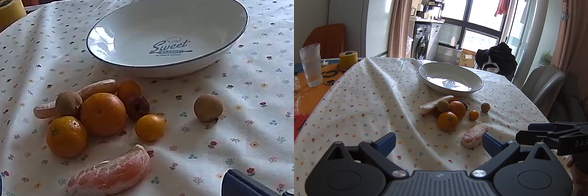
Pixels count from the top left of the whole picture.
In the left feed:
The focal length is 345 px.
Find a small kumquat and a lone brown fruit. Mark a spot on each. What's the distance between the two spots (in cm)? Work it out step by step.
Small kumquat: pixel (150, 128), depth ~ 30.9 cm
Lone brown fruit: pixel (208, 107), depth ~ 30.9 cm
Offset across the image ~ 5.7 cm
Depth offset = 30.9 - 30.9 = 0.0 cm
Total distance = sqrt(offset across the image**2 + depth offset**2) = sqrt(5.7**2 + 0.0**2) = 5.7 cm
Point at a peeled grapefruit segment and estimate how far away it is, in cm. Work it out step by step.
Pixel: (109, 175)
Edge pixels: (102, 162), (117, 193)
Apparent size = sqrt((117 - 102)**2 + (193 - 162)**2) = 34 px
True size ~ 2.9 cm
Depth = focal length * true size / apparent size = 345 * 2.9 / 34 = 29.4 cm
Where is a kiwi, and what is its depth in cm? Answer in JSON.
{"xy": [68, 103], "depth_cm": 33.2}
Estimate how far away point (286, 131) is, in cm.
27.6
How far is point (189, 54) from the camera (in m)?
0.414
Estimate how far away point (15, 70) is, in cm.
51.1
